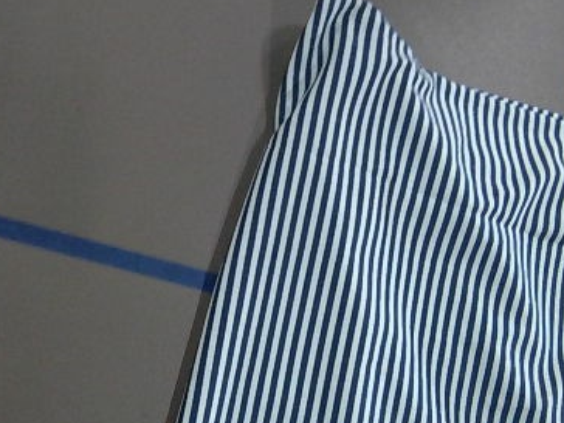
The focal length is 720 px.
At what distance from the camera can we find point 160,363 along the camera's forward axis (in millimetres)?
327

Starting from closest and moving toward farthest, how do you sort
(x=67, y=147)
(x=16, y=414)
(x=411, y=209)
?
(x=16, y=414)
(x=67, y=147)
(x=411, y=209)

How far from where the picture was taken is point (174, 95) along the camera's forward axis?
1.165ft

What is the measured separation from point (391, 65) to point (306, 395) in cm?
17.2

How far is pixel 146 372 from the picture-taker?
32.4cm

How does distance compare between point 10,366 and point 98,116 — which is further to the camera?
point 98,116

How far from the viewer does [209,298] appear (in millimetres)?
340

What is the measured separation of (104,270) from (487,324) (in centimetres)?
19.6

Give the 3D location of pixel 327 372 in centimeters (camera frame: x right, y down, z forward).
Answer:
(2.2, 7.8, 34.5)

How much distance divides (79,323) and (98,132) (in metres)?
0.091

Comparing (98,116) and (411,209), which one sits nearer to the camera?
(98,116)

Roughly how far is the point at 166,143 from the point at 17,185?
0.238 feet

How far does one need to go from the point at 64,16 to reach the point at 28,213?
9.8 cm

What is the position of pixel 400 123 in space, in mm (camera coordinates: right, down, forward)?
(60, -45, 379)

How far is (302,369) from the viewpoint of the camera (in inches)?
13.57

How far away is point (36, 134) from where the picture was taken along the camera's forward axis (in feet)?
1.087

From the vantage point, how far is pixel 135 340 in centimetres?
32.6

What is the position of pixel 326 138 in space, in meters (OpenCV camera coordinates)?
(0.022, -0.036, 0.363)

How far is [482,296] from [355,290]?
7.5 cm

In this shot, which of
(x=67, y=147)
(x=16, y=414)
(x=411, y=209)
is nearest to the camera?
(x=16, y=414)

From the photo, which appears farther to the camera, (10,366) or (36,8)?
(36,8)

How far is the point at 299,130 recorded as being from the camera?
36.2 centimetres

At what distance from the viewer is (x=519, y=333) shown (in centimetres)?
38.2
